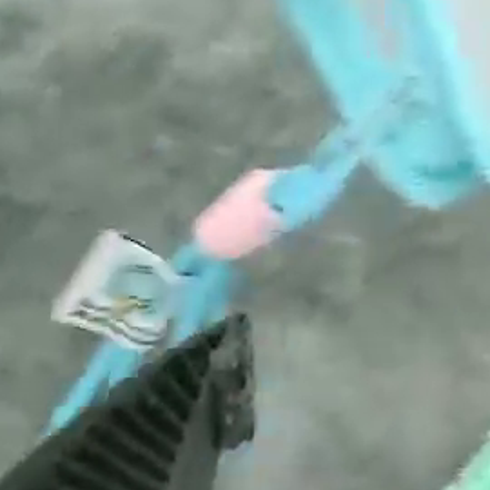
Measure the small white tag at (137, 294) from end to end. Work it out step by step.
Actual size ≈ 3.1 cm
Edges: (74, 272), (174, 307)
Apparent size = √((174 - 74)² + (307 - 272)²) = 106 px
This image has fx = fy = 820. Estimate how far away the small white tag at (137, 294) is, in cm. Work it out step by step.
Depth = focal length · actual size / apparent size = 820 · 3.1 / 106 = 24.0 cm
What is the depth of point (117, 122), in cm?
26.5
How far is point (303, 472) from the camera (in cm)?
25.0
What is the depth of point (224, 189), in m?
0.271
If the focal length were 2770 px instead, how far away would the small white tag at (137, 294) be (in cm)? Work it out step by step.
Depth = focal length · actual size / apparent size = 2770 · 3.1 / 106 = 81.0 cm
